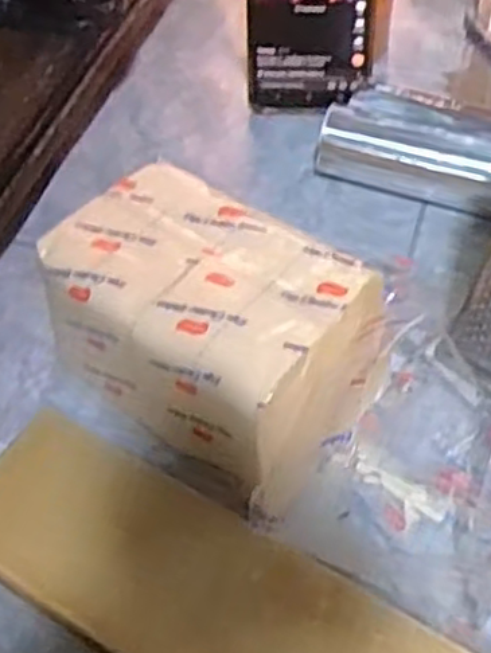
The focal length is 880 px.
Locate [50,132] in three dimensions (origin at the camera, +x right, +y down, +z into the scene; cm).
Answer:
(-11.3, -11.3, 50.2)

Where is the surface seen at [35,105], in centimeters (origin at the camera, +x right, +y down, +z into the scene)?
(-11.4, -12.1, 46.9)

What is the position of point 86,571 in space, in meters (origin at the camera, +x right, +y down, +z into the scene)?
(-0.064, 0.099, 0.367)

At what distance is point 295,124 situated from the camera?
556 mm

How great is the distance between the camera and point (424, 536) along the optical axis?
0.381 m

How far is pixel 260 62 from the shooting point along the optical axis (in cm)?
53.3

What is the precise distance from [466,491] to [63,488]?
0.171 metres

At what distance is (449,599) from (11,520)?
18.3 centimetres

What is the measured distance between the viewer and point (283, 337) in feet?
1.147

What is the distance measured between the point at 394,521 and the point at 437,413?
62mm

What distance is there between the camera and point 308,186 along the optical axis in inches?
20.44

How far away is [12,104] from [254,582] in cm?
26.4

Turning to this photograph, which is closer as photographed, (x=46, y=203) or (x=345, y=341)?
(x=345, y=341)

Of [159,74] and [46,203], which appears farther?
[159,74]

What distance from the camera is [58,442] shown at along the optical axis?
395 millimetres

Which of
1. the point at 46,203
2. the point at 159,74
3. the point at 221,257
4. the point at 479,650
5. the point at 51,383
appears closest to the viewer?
the point at 479,650

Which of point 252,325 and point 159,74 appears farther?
point 159,74

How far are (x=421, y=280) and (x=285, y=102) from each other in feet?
0.524

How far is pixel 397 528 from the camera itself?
1.253 feet

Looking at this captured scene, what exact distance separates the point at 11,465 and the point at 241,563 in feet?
0.375

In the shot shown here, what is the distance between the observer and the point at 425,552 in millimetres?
376

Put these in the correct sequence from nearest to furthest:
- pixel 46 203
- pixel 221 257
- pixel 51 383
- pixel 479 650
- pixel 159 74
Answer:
pixel 479 650
pixel 221 257
pixel 51 383
pixel 46 203
pixel 159 74

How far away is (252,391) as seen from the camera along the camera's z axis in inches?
13.28
